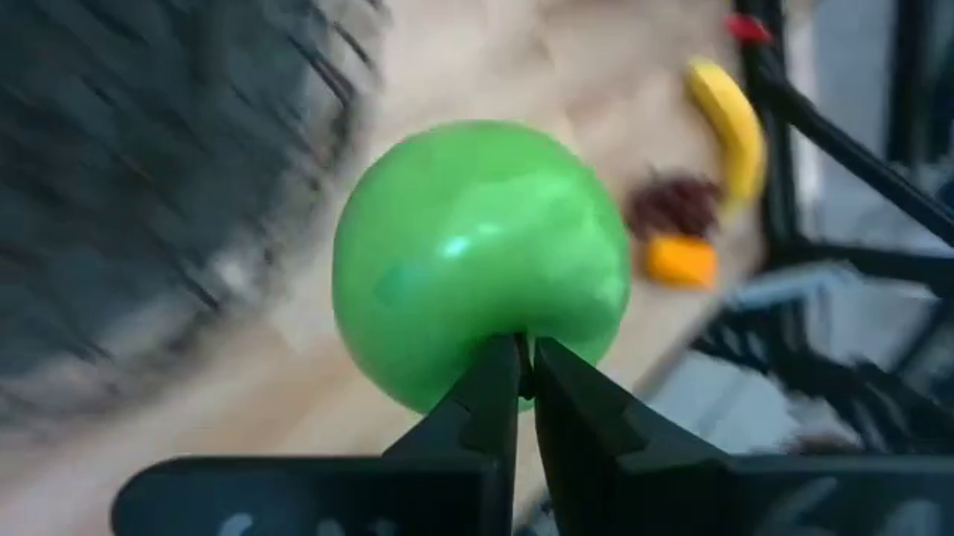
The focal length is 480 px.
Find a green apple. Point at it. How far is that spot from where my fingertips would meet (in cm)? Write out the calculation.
Where the fingertips would meet: pixel (525, 357), depth ≈ 11.0 cm
Green apple: pixel (477, 261), depth ≈ 10.3 cm
Forward = object depth - fingertip depth = 10.3 - 11.0 = -0.7 cm
Right of the fingertips ≈ -1.1 cm
Down from the fingertips ≈ -2.1 cm
Distance = √(forward² + right² + down²) = √((-0.7)² + (-1.1)² + (-2.1)²) = 2.5 cm
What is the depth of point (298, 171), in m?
0.29
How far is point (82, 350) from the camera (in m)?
0.25
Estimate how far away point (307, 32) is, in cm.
28.2
